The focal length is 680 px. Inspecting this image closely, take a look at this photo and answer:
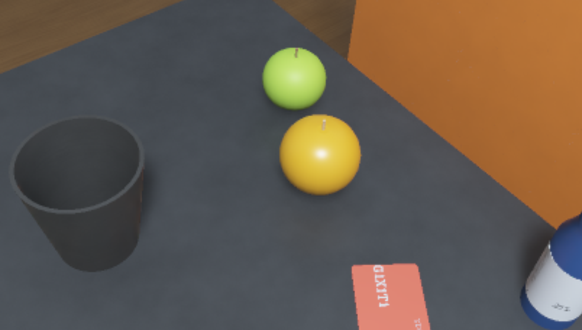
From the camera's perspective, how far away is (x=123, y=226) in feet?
1.645

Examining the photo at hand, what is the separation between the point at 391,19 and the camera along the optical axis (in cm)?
95.6

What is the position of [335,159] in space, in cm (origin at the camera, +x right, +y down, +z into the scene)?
(3.6, -0.5, 55.0)

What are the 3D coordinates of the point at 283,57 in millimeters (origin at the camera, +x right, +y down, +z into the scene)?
(-7, -100, 626)

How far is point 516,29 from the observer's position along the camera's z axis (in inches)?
31.07

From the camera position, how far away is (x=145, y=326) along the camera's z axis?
0.509 metres

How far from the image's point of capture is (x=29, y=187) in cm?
50.0

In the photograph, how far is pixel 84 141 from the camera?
1.720ft

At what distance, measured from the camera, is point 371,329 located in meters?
0.515

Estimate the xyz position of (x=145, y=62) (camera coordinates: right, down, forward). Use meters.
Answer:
(-0.146, -0.103, 0.690)

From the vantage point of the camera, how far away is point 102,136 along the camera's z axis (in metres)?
0.522

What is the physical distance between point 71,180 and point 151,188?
0.231 feet

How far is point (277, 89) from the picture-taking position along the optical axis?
2.046ft
